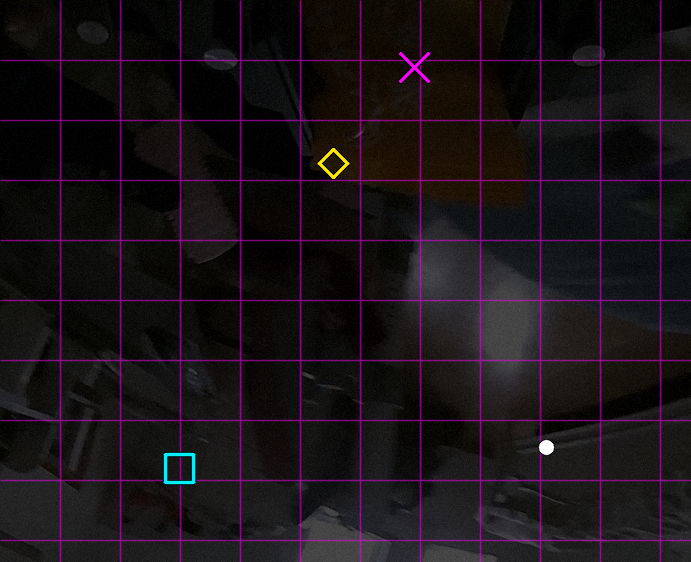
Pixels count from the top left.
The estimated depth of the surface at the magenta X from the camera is 9 cm.
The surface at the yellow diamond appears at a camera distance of 11 cm.
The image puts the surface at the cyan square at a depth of 207 cm.
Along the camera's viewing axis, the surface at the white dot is 221 cm out.
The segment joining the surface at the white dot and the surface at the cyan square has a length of 201 cm.
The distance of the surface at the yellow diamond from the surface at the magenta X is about 3 cm.
